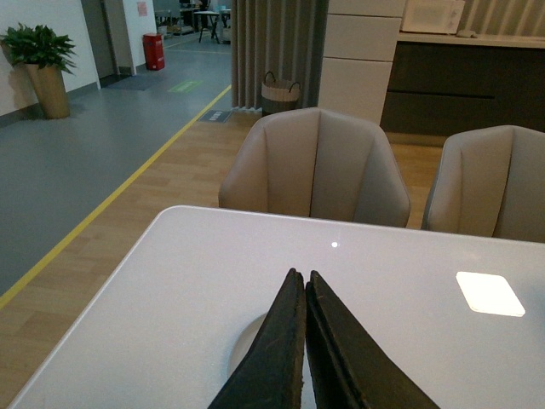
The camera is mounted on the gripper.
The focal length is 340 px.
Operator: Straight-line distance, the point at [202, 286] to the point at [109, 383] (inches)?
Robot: About 7.8 in.
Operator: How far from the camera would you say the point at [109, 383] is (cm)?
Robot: Depth: 42.7 cm.
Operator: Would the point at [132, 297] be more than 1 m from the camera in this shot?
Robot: no
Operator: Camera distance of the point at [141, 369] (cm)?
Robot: The camera is 44.5 cm from the point at [141, 369].
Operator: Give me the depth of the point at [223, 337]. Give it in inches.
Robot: It's 19.2 in away.
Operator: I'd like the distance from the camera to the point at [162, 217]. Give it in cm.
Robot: The point at [162, 217] sits about 77.0 cm away.
